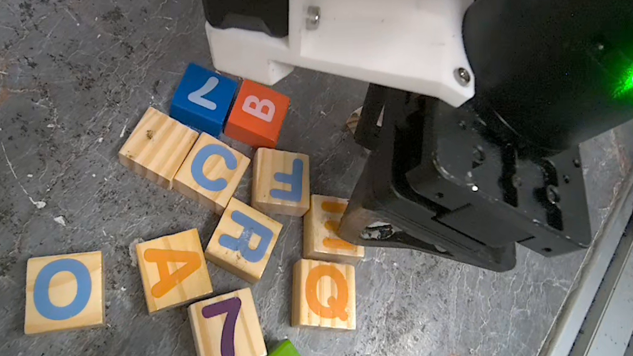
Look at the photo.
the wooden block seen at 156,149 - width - 0.029 m
